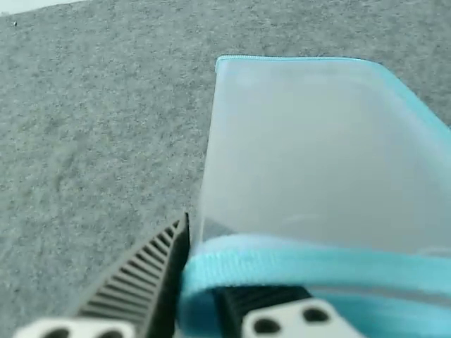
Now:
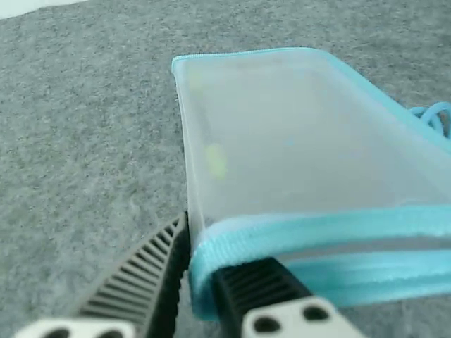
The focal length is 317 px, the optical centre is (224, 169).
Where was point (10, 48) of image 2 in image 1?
[104, 25]
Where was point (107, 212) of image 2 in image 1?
[190, 192]
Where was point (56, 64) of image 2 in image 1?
[146, 44]
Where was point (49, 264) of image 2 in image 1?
[134, 233]
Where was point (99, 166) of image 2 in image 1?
[184, 147]
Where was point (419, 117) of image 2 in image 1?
out of view
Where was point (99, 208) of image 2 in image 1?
[182, 187]
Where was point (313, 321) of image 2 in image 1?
on the gripper
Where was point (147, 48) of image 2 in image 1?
[235, 35]
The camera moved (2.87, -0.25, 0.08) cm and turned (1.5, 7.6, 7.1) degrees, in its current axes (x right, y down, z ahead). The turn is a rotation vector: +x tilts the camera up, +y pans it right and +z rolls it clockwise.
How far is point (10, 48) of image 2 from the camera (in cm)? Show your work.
Match in image 1: (104, 25)
Lens distortion: small
With the camera's turn undone = (104, 25) rotated by (-1.5, -7.6, -7.1) degrees = (37, 45)
Parallax in x = 37 - 10 = 27 px
Pixels from centre = 37 - 224 = -187 px
Depth = (focal length × move right - pixels from centre × move ahead) / parallax = (317 × 2.87 - (-187) × 0.08) / 27 = (909.79 - (-14.96)) / 27 = 924.75 / 27 = 34.2 cm
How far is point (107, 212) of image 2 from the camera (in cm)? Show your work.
Match in image 1: (190, 192)
Lens distortion: small
With the camera's turn undone = (190, 192) rotated by (-1.5, -7.6, -7.1) degrees = (150, 208)
Parallax in x = 150 - 107 = 43 px
Pixels from centre = 150 - 224 = -74 px
Depth = (focal length × move right - pixels from centre × move ahead) / parallax = (317 × 2.87 - (-74) × 0.08) / 43 = (909.79 - (-5.92)) / 43 = 915.71 / 43 = 21.3 cm
